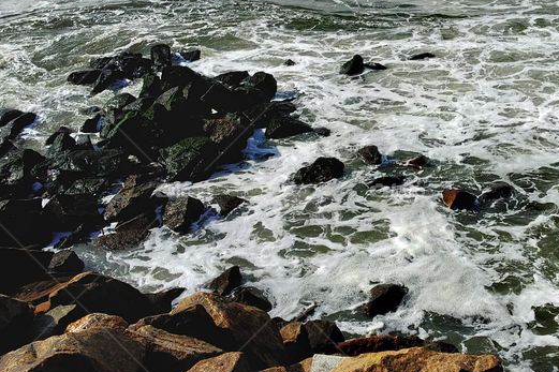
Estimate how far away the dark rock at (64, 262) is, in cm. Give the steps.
Opposite edges: (47, 266), (85, 266)
Real span ≈ 37.1 cm
Apparent span = 85 - 47 = 38 px
Focal length ≈ 680 px
Depth = focal length × real span / apparent span = 680 × 37.1 / 38 = 663.9 cm
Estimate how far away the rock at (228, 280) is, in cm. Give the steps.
Opposite edges: (212, 292), (241, 271)
Real span ≈ 34.2 cm
Apparent span = √((241 - 212)² + (292 - 271)²) = 36 px
Depth = focal length × real span / apparent span = 680 × 34.2 / 36 = 646.0 cm
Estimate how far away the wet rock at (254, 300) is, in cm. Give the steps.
Opposite edges: (231, 292), (272, 306)
Real span ≈ 39.3 cm
Apparent span = √((272 - 231)² + (306 - 292)²) = 43 px
Depth = focal length × real span / apparent span = 680 × 39.3 / 43 = 621.5 cm
